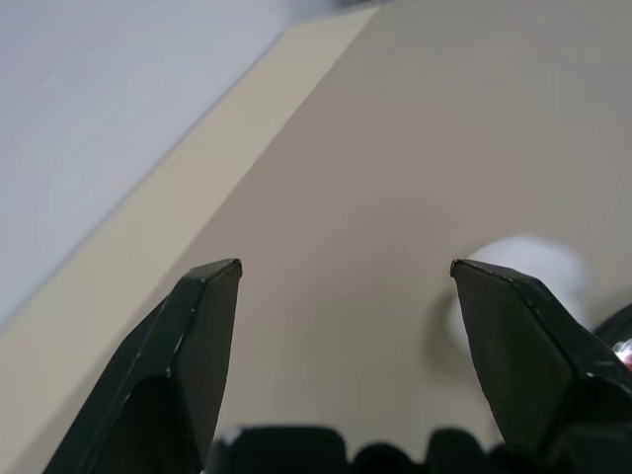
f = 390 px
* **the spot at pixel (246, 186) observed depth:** 42.7 cm.
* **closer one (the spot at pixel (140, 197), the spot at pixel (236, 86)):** The spot at pixel (140, 197).
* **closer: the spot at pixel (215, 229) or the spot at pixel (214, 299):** The spot at pixel (214, 299).
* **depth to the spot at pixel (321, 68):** 54.2 cm.
